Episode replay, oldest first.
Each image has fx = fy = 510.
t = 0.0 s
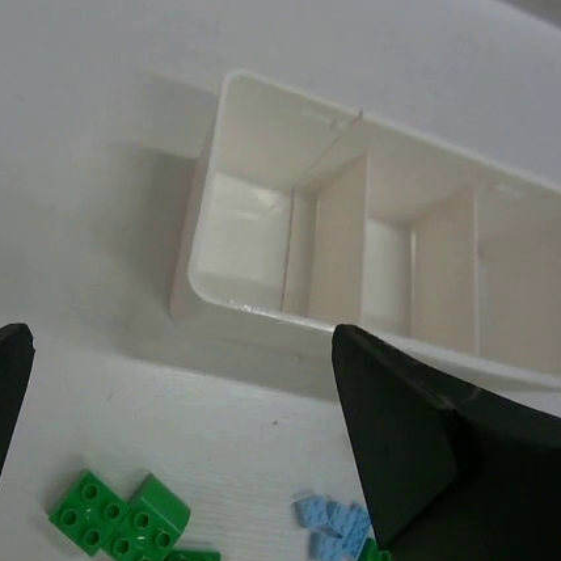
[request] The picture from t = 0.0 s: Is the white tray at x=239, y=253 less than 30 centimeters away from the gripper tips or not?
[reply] Yes
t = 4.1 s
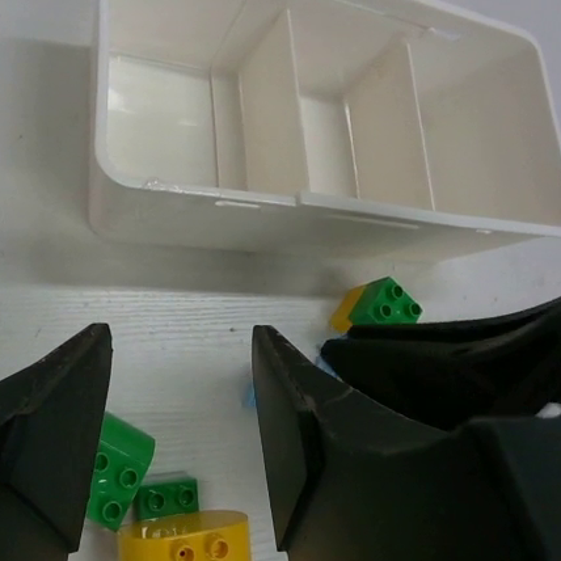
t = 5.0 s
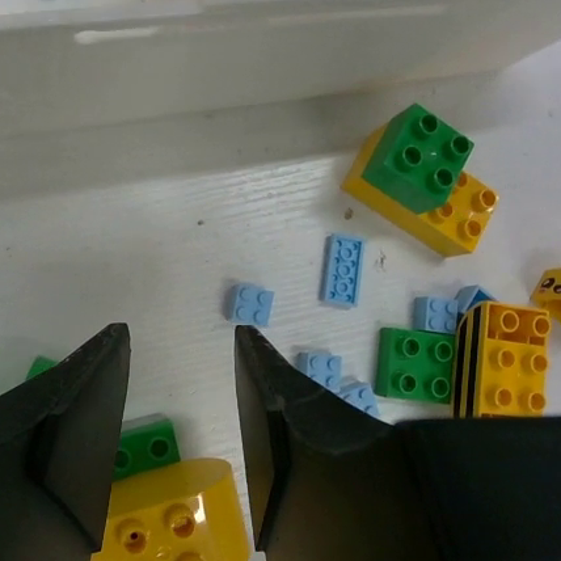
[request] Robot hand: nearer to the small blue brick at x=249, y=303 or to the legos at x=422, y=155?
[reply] The small blue brick
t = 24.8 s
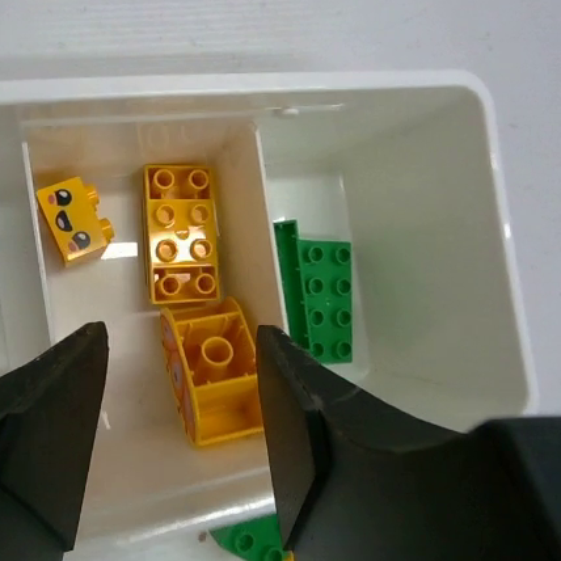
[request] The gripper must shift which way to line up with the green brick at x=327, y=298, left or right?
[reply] Right
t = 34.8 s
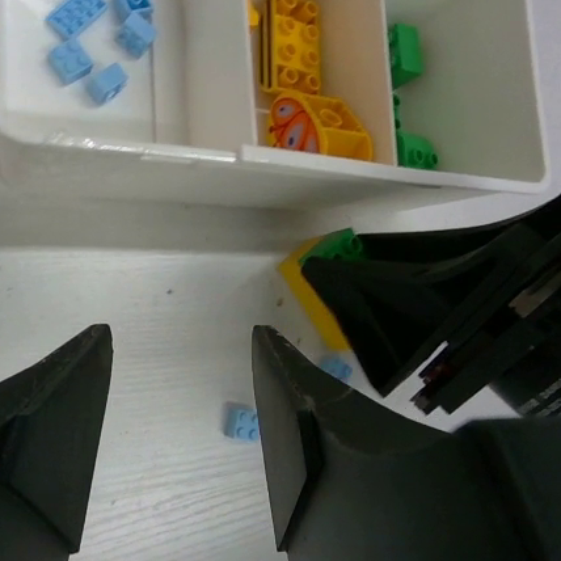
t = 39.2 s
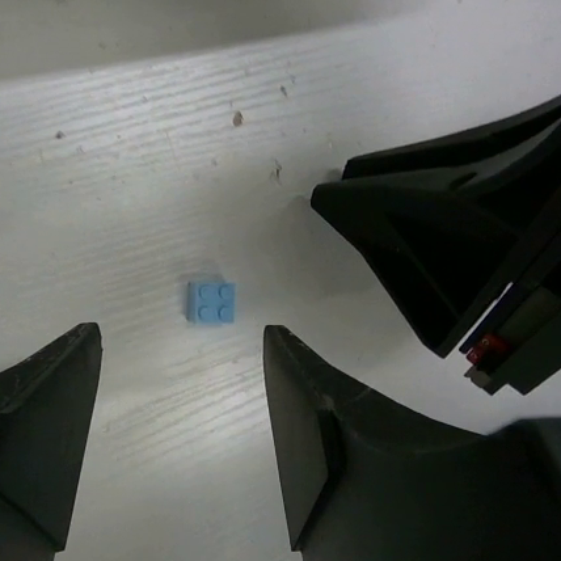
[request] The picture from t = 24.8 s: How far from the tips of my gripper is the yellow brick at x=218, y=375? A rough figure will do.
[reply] 7 centimeters
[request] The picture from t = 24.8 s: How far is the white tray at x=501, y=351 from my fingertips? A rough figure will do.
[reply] 14 centimeters
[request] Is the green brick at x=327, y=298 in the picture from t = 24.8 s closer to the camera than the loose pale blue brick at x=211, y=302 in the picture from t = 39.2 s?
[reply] No
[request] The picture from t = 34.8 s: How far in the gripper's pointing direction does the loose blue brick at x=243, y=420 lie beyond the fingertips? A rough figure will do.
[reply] 3 centimeters
